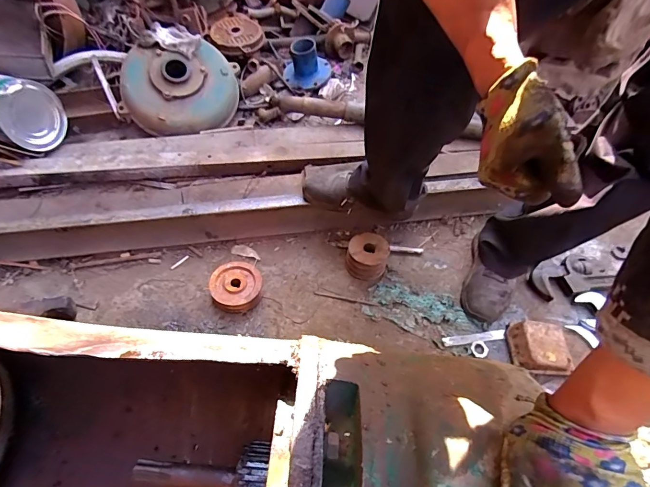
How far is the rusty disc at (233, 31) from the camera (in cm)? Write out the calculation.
Opposite edges: (208, 33), (264, 33)
Real size ≈ 18.2 cm
Size in pixels = 264 − 208 = 56 px
Focal length ≈ 380 px
Distance = focal length × real size ÷ size in pixels = 380 × 18.2 ÷ 56 = 123.5 cm
